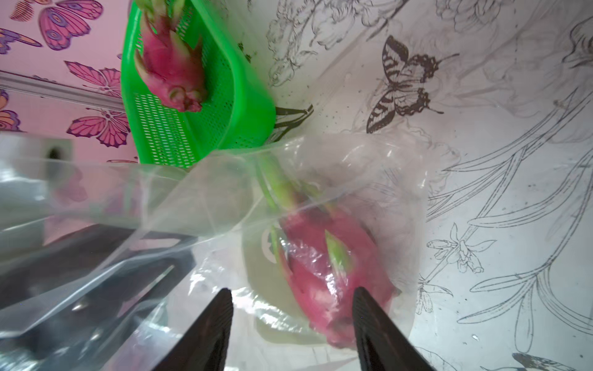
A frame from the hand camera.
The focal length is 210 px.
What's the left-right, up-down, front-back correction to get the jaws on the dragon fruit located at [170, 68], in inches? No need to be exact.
8 inches to the left / 4 inches up / 12 inches forward.
